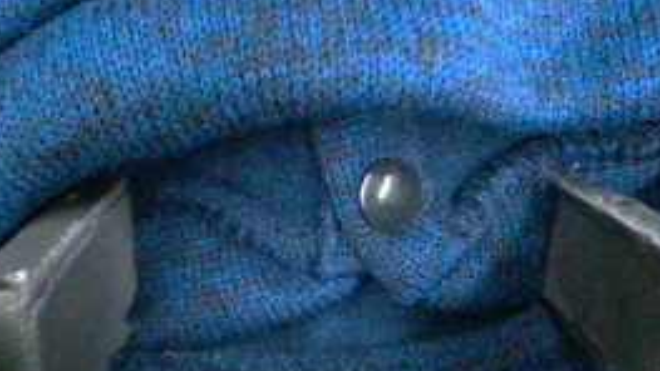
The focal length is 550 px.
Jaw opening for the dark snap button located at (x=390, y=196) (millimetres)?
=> 10
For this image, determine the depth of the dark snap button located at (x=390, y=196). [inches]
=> 3
